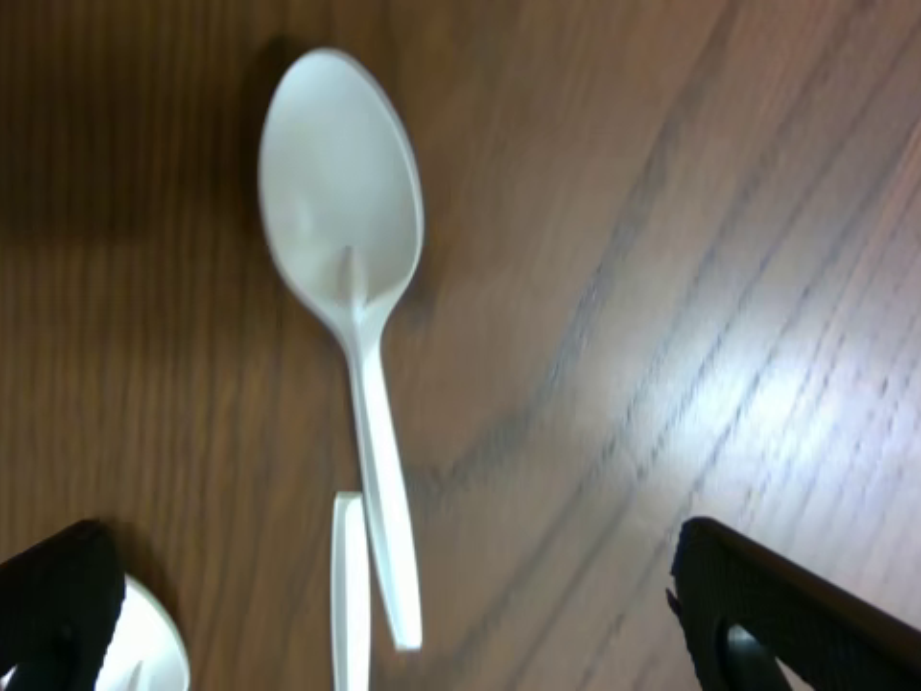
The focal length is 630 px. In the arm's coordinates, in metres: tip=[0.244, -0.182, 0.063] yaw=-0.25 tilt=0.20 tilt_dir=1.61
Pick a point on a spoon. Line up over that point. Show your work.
Spoon: pixel (338, 169)
Spot straight below the gripper: (403, 405)
Gap right in the picture: about -0.016 m
Gap up in the picture: about 0.062 m
Picture right, in the arm's axes = (cos(yaw), sin(yaw)) = (cos(-0.25), sin(-0.25)) = (0.969, -0.247)
Picture up, in the arm's axes = (-sin(yaw), cos(yaw)) = (0.247, 0.969)
Move = gap right * picture right + gap up * picture up = -0.016 * (0.969, -0.247) + 0.062 * (0.247, 0.969) = (0.000, 0.064) m
Target = tip + move = (0.244, -0.182) + (0.000, 0.064) = (0.244, -0.118) m
Length of the move = sqrt(0.000^2 + 0.064^2) = 0.064 m
Lined up before the move (within 0.02 m)? 0.064 >= 0.02, so no
